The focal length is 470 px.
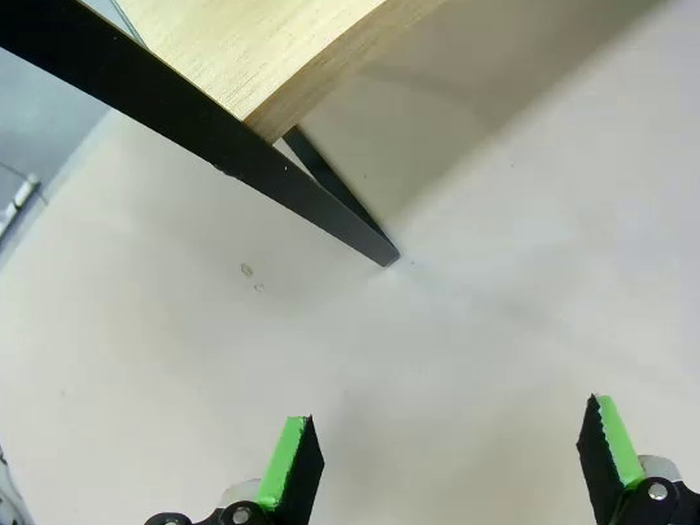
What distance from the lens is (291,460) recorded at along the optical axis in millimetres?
114

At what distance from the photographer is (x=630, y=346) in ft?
0.663

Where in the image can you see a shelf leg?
[341,218]

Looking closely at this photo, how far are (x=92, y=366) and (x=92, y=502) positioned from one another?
4.20 inches

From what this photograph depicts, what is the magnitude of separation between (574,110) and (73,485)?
42.4 cm

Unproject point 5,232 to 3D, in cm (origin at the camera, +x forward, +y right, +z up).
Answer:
(100.7, -90.9, 9.3)

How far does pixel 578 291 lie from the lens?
0.214 m

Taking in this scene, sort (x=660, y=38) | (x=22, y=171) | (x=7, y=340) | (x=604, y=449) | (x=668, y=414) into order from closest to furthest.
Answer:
(x=604, y=449)
(x=668, y=414)
(x=660, y=38)
(x=7, y=340)
(x=22, y=171)

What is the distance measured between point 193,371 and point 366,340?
0.109 meters

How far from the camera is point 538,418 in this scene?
211mm

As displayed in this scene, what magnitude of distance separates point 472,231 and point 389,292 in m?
0.053

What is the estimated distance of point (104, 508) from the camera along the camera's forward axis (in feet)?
0.906

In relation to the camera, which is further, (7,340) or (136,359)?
(7,340)

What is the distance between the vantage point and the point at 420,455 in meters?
0.224

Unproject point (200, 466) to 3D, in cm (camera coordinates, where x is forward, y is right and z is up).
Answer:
(25.8, -9.1, -12.4)

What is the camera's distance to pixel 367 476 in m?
0.230

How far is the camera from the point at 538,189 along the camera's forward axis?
226mm

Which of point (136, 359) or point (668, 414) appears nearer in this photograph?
point (668, 414)
